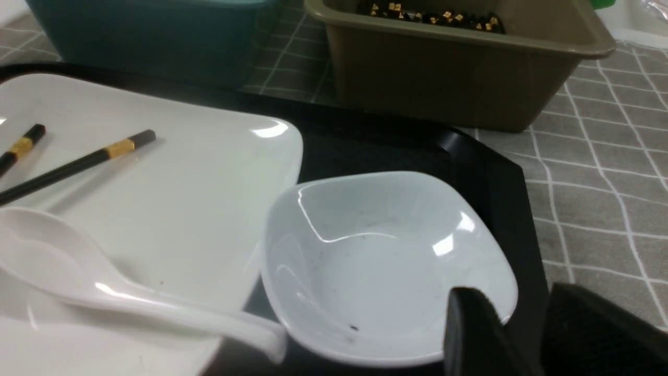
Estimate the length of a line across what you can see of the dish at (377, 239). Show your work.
Physical size ≈ 13.3 cm
Opposite edges: (264, 284), (504, 257)
Size in the image = sqrt((504 - 264)^2 + (284 - 257)^2) = 242 px
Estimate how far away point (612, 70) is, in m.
0.54
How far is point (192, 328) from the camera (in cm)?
23.6
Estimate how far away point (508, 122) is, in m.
0.41
